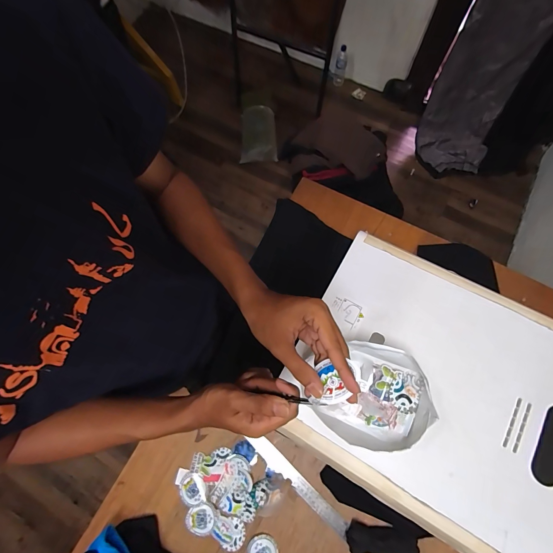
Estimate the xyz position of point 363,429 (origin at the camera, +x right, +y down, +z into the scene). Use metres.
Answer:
(0.142, 0.250, 0.478)

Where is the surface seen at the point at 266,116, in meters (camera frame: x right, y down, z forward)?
(-0.060, -0.953, 1.776)

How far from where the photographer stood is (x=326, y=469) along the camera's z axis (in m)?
0.607

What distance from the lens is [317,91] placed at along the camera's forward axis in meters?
1.832

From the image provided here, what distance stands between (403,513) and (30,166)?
2.575 ft

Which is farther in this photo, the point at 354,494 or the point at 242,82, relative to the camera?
the point at 242,82

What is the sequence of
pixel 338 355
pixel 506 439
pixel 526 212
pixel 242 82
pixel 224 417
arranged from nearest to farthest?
pixel 338 355 → pixel 224 417 → pixel 506 439 → pixel 526 212 → pixel 242 82

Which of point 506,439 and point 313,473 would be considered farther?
point 313,473

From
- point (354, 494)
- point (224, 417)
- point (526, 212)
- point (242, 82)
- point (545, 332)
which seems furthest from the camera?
point (242, 82)

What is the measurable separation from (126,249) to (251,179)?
153.8cm

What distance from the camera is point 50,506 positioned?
1.328 metres

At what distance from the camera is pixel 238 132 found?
1798 millimetres

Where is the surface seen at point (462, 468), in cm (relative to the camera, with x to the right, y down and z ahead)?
(29.0, 29.9, 45.5)

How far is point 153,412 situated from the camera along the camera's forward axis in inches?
14.47

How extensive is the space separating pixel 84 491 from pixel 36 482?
0.773 feet

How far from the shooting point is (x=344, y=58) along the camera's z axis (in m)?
1.816

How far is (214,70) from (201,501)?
2284mm

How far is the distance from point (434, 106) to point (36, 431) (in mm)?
2074

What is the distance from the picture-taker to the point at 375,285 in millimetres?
558

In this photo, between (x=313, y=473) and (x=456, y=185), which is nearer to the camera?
(x=313, y=473)

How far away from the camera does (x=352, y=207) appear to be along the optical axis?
0.794 m

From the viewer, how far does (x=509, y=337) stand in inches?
19.89

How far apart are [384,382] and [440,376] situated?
101 mm
